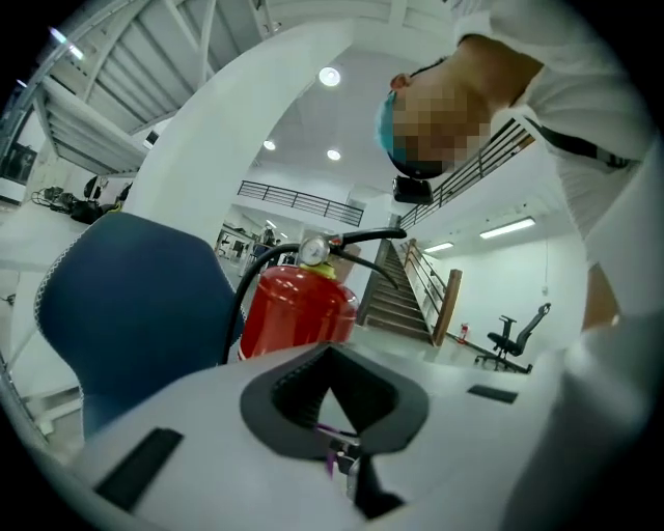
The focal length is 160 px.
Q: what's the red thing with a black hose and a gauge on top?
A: a fire extinguisher
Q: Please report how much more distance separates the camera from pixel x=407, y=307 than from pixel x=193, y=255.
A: It's 2.3m farther away.
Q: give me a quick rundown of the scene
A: It's a bright, white-walled indoor space with stairs and railings in the background. A red fire extinguisher stands near the middle next to a dark blue chair, and a person in a white top with a blurred face leans in at the upper right. A black office chair sits farther back on the right.
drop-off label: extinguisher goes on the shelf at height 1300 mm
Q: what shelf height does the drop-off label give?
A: The label gives a shelf height of 1300 mm.
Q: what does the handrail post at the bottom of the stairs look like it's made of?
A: It looks like it's made of wood.
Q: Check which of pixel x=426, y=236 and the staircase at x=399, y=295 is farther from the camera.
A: Pixel x=426, y=236 is further.
